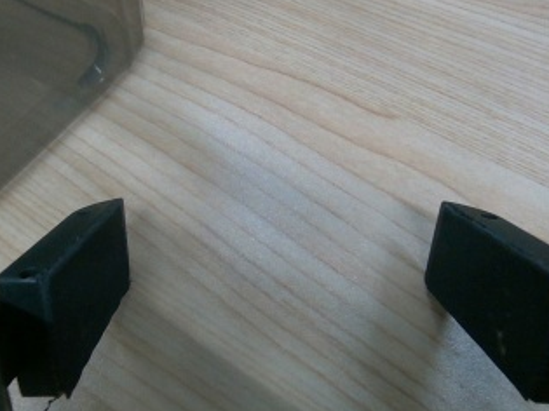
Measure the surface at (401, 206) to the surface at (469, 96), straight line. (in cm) 5.4 cm
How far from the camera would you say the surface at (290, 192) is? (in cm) 11.4 cm
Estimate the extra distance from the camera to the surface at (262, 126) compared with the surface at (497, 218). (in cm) 4.2 cm
